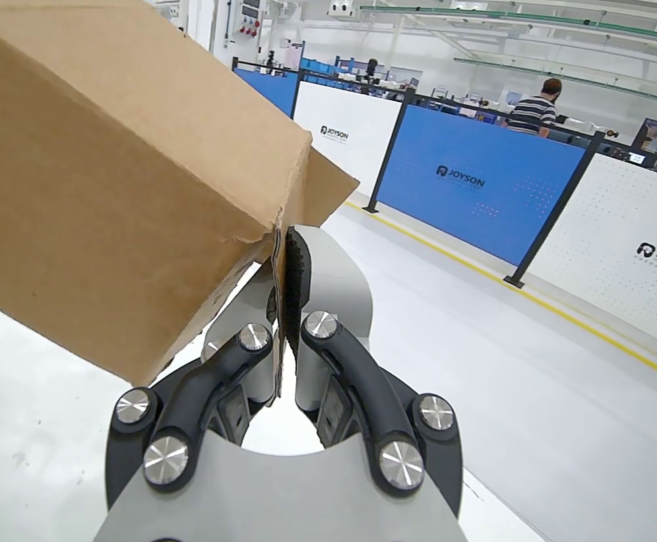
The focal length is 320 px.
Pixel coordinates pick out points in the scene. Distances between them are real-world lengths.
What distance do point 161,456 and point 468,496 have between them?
431 mm

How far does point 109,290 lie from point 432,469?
108mm

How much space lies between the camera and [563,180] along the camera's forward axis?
8.000 ft

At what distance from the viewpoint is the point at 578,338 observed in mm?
2228

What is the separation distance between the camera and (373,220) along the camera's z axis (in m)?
3.14

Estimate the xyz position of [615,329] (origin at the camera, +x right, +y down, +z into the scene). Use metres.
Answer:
(2.126, 0.443, 2.474)

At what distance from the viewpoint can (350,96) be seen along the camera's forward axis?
3.24m

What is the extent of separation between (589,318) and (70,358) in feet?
10.30

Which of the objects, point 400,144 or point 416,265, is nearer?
point 416,265

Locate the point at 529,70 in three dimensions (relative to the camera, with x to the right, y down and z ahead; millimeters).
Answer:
(3048, -3014, 4736)

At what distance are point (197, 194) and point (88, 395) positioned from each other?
394mm

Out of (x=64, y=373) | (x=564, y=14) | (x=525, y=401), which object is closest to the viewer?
(x=64, y=373)

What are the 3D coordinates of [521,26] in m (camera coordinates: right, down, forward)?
(2.999, -3.762, 4.709)

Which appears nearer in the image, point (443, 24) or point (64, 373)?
point (64, 373)

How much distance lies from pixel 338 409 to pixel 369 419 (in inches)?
0.55

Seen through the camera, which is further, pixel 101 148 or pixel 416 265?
pixel 416 265

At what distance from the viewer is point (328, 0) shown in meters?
5.16

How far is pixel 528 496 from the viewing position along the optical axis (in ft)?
3.84

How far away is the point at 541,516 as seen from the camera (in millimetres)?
1116

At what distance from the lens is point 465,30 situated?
499.6 cm

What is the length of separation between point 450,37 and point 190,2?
13.401ft

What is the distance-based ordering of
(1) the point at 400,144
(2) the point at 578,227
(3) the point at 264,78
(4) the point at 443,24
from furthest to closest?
1. (4) the point at 443,24
2. (3) the point at 264,78
3. (1) the point at 400,144
4. (2) the point at 578,227

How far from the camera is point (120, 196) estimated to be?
0.08m
